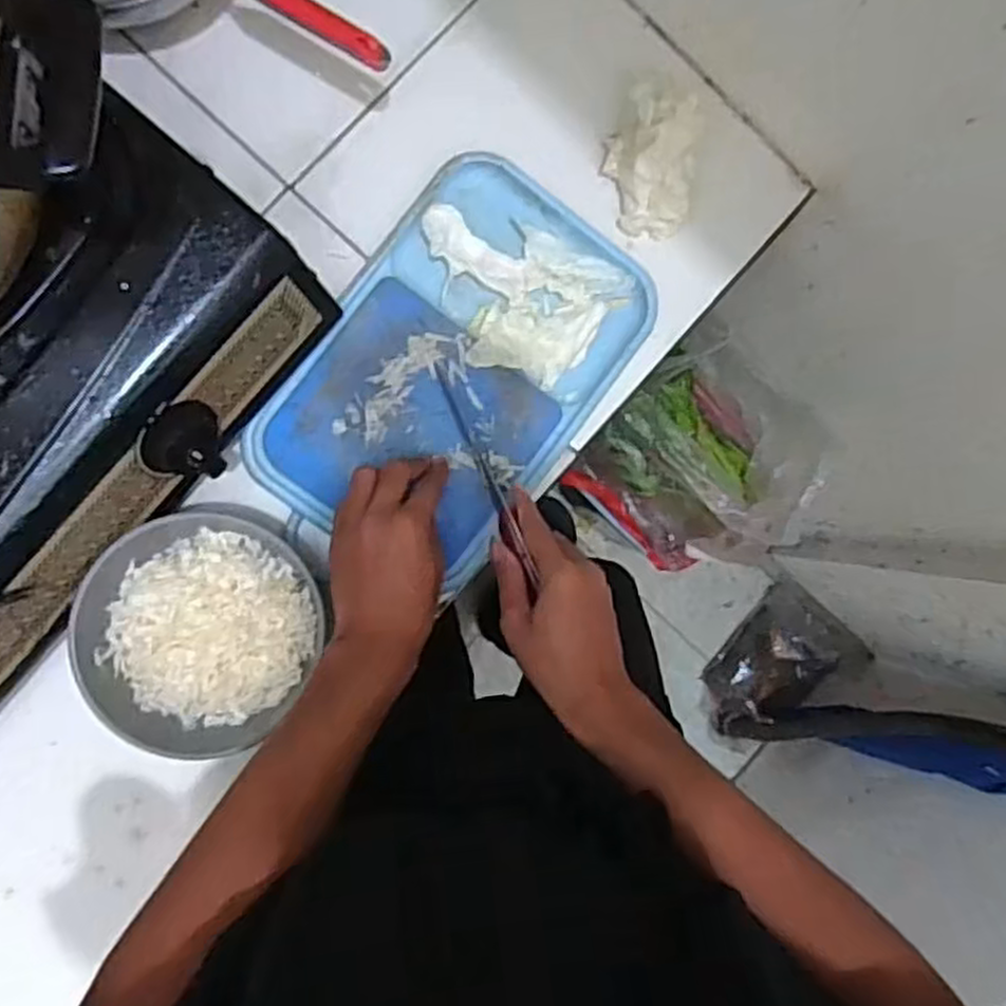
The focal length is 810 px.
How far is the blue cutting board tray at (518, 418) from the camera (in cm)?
60.3
